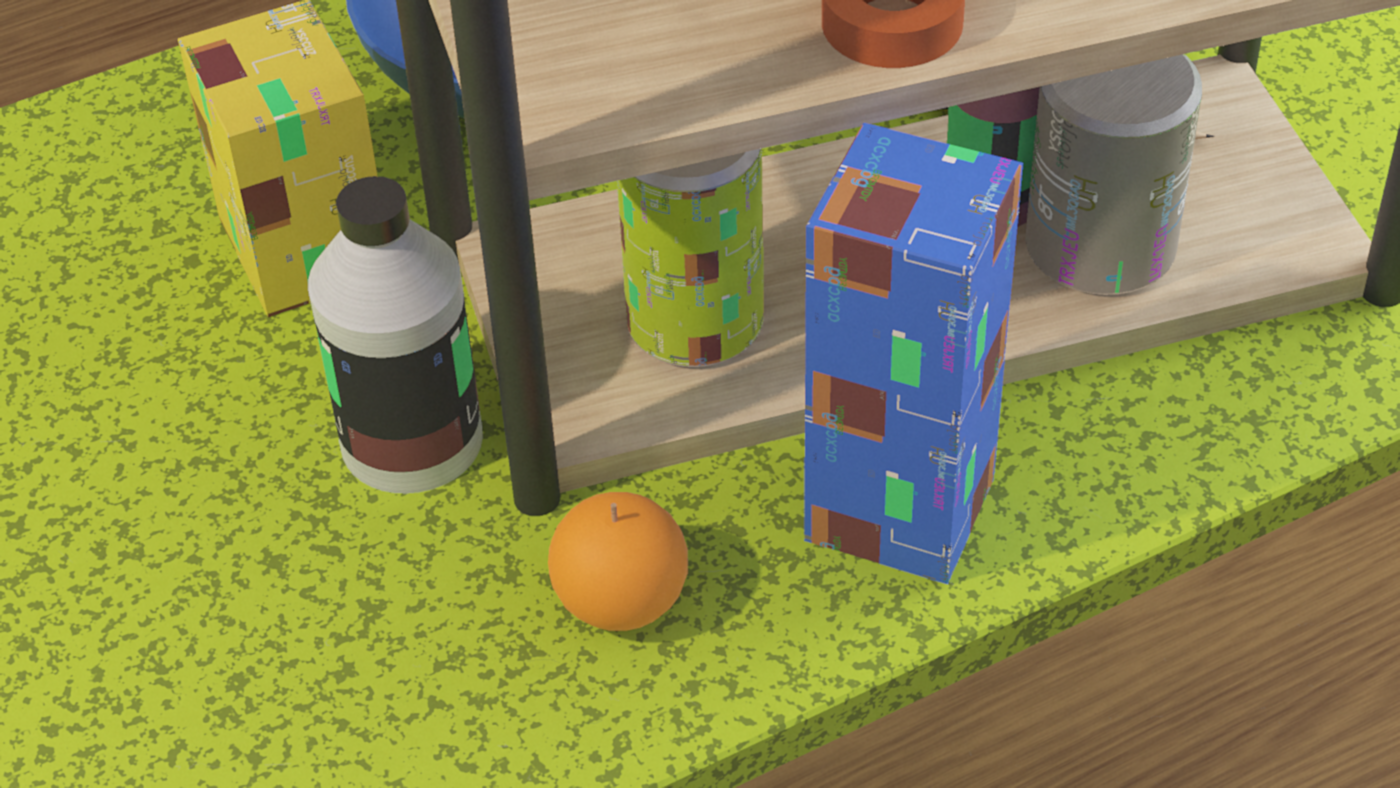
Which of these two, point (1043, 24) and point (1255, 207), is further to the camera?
point (1255, 207)

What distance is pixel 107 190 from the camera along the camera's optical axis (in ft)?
4.304

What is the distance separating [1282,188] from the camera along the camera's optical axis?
1.264 metres

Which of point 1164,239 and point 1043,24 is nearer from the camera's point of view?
point 1043,24

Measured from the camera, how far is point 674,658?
1100mm

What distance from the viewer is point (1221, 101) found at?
51.55 inches

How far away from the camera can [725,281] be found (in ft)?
3.774

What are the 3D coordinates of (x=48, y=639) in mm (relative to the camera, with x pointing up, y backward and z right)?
(-109, -1116, -289)

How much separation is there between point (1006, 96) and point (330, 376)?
342 millimetres

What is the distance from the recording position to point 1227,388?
1198mm

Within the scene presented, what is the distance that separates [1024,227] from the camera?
49.23 inches

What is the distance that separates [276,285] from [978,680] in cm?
105.2

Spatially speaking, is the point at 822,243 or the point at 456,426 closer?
the point at 822,243

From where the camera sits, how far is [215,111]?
3.834 ft

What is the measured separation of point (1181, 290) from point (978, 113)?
133mm

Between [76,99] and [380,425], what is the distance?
1.134 ft

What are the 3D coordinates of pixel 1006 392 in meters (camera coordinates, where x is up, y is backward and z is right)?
(0.001, -1.200, 0.146)
